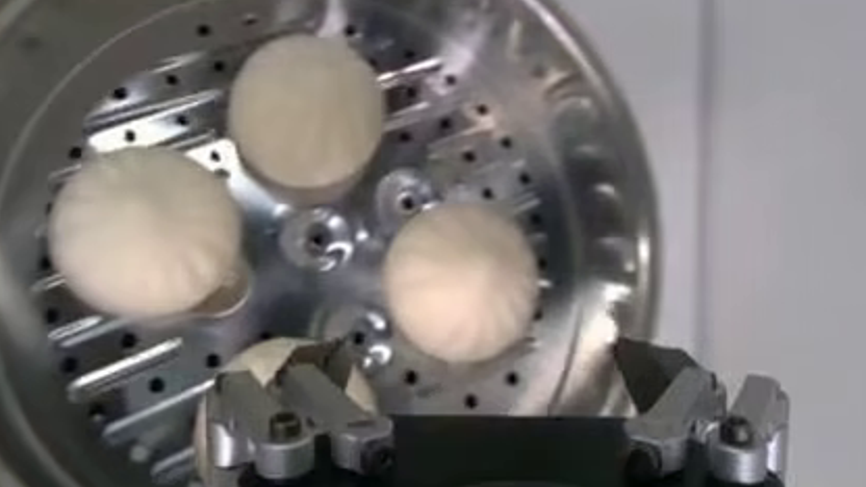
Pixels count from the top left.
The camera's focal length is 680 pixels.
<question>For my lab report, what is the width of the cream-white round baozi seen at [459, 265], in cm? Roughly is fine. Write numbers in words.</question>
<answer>seven centimetres</answer>
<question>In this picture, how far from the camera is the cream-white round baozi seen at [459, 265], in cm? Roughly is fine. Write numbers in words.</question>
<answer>thirty-two centimetres</answer>
